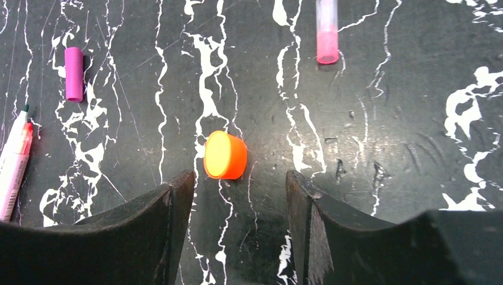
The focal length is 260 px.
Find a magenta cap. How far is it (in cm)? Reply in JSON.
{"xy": [74, 56], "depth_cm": 20.1}
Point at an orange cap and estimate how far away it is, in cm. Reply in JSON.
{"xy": [226, 154], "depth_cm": 13.8}
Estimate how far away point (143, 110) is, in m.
0.190
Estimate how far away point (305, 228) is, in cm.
9.4
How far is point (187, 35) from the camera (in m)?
0.189
